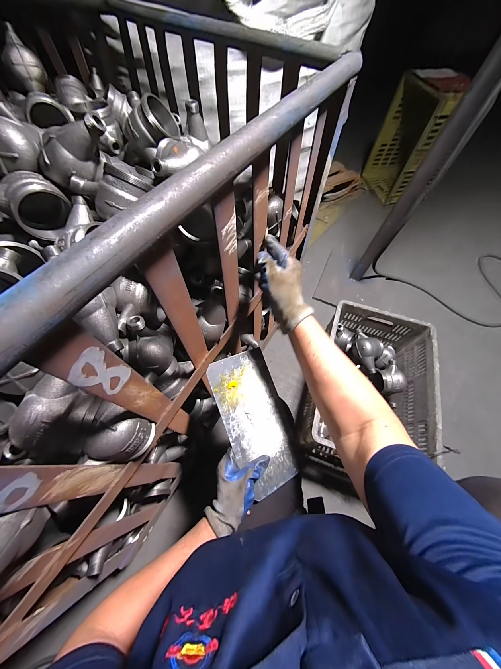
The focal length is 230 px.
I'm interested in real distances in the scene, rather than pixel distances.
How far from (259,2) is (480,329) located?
4.380ft

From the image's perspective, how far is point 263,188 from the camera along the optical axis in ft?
1.090

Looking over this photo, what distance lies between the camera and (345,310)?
80.7 centimetres

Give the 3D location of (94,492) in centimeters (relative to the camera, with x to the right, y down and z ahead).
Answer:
(-20.5, 20.7, 30.5)

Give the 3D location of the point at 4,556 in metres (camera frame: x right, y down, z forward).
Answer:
(-0.202, 0.182, 0.191)

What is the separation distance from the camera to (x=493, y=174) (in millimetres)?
1254

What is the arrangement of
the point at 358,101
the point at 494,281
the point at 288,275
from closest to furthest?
the point at 288,275 → the point at 494,281 → the point at 358,101

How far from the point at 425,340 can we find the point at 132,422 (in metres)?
0.862

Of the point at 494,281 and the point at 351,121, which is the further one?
the point at 351,121

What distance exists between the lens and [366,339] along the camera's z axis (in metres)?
0.816

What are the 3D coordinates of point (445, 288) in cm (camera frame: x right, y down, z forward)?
(104.6, -24.7, 124.6)

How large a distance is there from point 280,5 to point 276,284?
85.8 cm

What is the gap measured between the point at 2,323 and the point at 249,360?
13.43 inches

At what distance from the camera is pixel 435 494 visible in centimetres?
20.2

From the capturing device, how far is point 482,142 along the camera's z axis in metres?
1.199

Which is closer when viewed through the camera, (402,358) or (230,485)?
(230,485)

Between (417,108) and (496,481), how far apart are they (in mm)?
1796

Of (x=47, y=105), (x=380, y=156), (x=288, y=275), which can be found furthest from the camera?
(x=380, y=156)

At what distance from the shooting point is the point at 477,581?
14.4 cm

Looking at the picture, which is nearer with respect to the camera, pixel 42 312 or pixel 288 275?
pixel 42 312

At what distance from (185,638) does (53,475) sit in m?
0.177

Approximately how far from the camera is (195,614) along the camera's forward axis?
0.617 feet

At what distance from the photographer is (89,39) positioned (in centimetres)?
71.2
